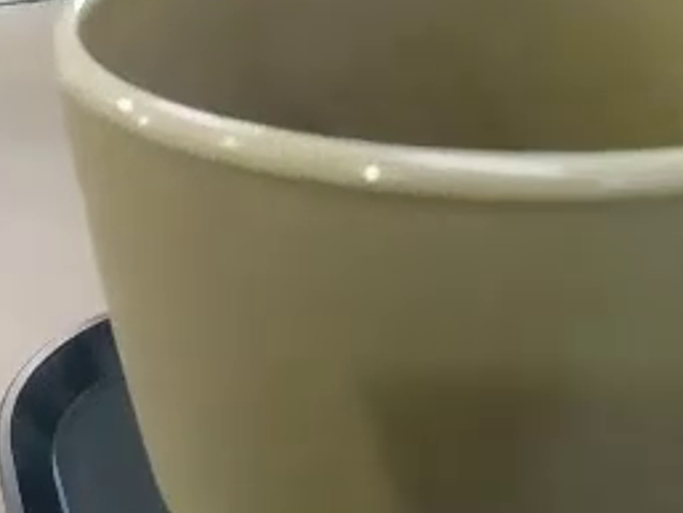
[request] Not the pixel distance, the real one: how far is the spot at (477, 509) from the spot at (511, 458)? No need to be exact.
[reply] Approximately 6 millimetres
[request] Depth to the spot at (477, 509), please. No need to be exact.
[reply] Approximately 67 millimetres
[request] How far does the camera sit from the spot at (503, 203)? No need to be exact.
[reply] Approximately 53 millimetres
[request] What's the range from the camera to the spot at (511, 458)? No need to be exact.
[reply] Approximately 63 millimetres
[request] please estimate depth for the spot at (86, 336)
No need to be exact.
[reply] Approximately 288 millimetres
